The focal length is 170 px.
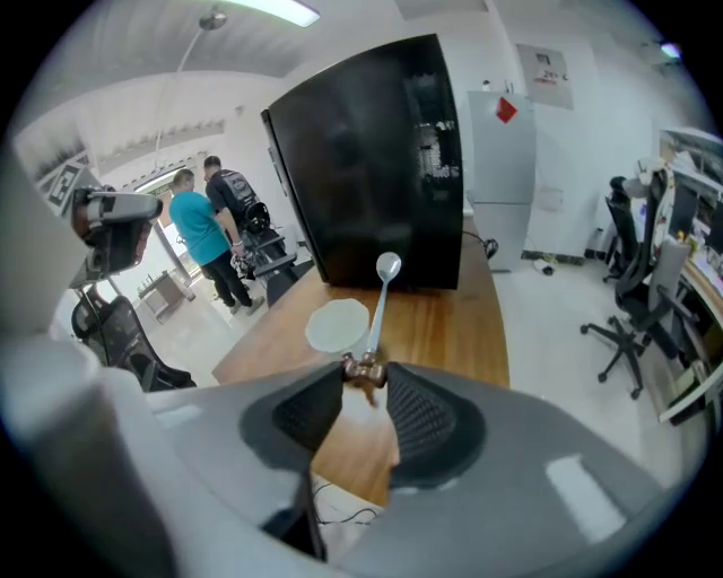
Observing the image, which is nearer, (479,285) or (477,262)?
(479,285)

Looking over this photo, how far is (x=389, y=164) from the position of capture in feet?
0.79

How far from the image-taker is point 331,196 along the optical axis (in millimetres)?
316

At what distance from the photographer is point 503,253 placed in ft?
4.08

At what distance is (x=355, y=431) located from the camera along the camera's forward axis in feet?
0.63

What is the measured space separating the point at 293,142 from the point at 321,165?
82mm

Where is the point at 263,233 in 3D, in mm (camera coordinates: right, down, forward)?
(-894, -445, 1350)

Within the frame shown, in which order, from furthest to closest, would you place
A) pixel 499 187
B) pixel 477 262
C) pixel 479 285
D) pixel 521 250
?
pixel 521 250, pixel 499 187, pixel 477 262, pixel 479 285

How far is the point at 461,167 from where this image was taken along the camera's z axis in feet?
0.67

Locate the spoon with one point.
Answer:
(389, 266)

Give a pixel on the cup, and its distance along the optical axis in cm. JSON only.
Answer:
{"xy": [338, 325], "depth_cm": 26.2}

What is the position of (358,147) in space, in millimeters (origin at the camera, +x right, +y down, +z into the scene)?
(-10, -226, 238)

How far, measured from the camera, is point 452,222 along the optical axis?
26.0cm

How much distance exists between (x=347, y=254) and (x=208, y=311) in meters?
2.91

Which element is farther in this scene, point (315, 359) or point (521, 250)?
point (521, 250)

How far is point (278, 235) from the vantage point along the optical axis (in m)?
1.45

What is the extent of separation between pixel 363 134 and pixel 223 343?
2.13 meters

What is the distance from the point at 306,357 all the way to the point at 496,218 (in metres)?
1.54

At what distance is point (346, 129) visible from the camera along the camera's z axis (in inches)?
8.78
